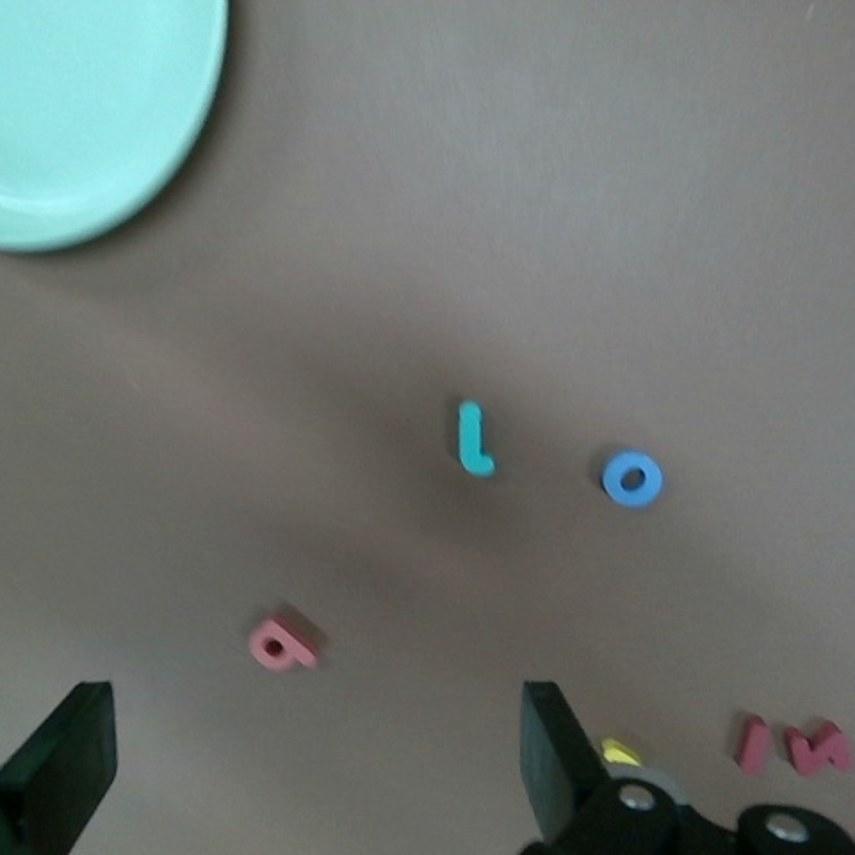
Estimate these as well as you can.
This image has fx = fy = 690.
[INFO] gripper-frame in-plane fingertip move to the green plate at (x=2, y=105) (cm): left by 15.0, up by 19.5
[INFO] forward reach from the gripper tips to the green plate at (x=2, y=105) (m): 0.157
